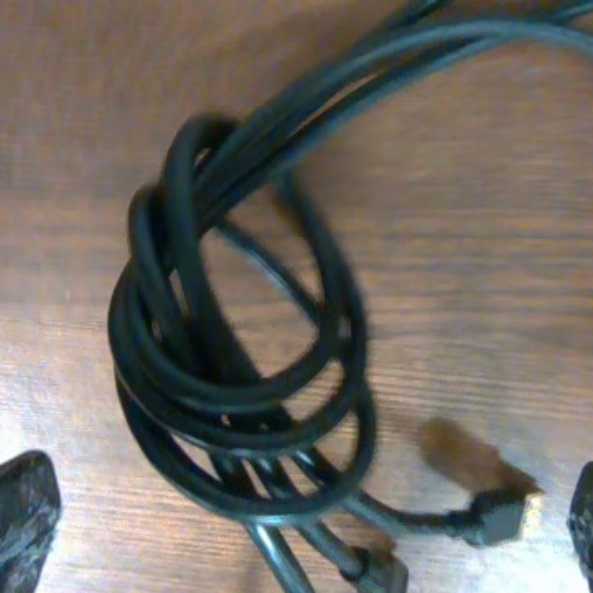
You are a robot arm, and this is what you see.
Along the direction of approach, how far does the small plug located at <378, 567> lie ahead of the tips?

about 40 millimeters

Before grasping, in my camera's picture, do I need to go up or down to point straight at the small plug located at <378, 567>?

down

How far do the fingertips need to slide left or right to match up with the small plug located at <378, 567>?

17 millimeters to the right

